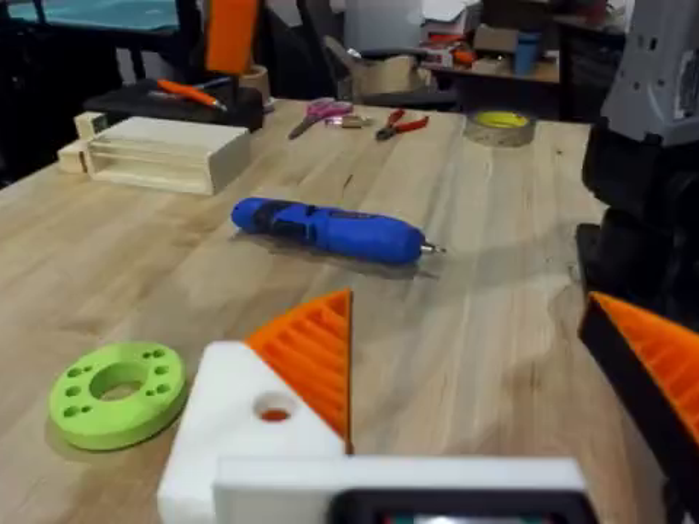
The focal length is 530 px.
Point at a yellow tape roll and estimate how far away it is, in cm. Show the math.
Pixel: (497, 128)
Edge pixels: (465, 128), (533, 128)
Apparent size = 533 − 465 = 68 px
Actual size ≈ 10.1 cm
Distance from the camera = focal length × actual size / apparent size = 530 × 10.1 / 68 = 78.7 cm
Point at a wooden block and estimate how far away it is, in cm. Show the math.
Pixel: (171, 155)
Edge pixels: (87, 147), (247, 163)
Apparent size = √((247 − 87)² + (163 − 147)²) = 161 px
Actual size ≈ 20.8 cm
Distance from the camera = focal length × actual size / apparent size = 530 × 20.8 / 161 = 68.5 cm
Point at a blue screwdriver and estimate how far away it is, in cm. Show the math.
Pixel: (361, 235)
Edge pixels: (231, 214), (443, 249)
Apparent size = √((443 − 231)² + (249 − 214)²) = 215 px
Actual size ≈ 22.4 cm
Distance from the camera = focal length × actual size / apparent size = 530 × 22.4 / 215 = 55.2 cm
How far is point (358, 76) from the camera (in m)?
1.51
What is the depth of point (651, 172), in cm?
39.1
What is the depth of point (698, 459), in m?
0.17
